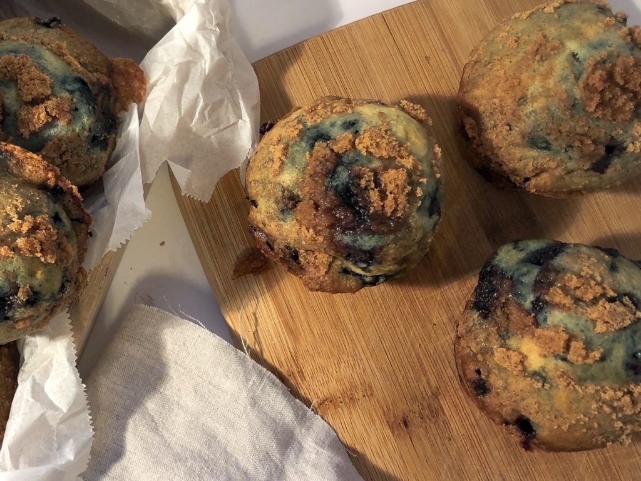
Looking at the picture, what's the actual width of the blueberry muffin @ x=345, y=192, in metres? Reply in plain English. Edge to edge, the blueberry muffin @ x=345, y=192 spans 0.077 m.
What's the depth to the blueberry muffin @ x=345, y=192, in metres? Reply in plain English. In camera coordinates, the blueberry muffin @ x=345, y=192 has a depth of 0.284 m.
